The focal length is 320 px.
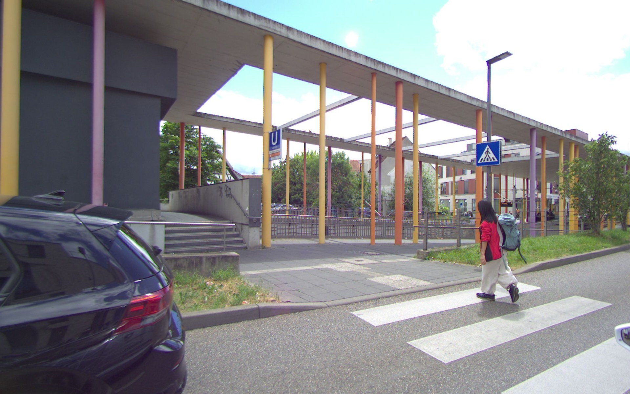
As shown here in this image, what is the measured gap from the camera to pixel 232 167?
235 feet

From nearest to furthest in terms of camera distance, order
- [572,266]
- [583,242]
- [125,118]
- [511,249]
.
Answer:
1. [511,249]
2. [572,266]
3. [125,118]
4. [583,242]

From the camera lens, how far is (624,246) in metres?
11.2

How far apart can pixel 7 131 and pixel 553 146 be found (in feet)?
102

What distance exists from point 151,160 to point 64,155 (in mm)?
1919

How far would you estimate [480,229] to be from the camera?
4947mm

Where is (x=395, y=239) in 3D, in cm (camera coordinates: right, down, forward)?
(313, 155, 1300)

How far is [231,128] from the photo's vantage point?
22.6m

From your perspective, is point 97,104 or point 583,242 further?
point 583,242

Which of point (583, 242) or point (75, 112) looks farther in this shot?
point (583, 242)

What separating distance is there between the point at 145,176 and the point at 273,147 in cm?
363

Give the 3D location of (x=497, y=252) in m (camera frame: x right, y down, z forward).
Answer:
(2.72, 0.77, 4.87)

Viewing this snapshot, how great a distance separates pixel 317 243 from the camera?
426 inches

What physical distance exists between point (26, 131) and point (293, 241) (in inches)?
296

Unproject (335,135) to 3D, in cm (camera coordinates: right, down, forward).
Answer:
(137, -466, 2467)

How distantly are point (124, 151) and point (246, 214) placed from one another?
360 cm

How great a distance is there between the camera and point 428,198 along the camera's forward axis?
52326 mm

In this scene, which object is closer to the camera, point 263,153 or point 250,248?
point 250,248

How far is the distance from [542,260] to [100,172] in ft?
36.3

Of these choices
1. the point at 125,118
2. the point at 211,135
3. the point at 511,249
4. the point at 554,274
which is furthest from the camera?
the point at 211,135

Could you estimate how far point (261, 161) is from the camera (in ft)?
31.9

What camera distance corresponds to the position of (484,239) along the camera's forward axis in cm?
493

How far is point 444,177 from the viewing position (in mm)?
76524
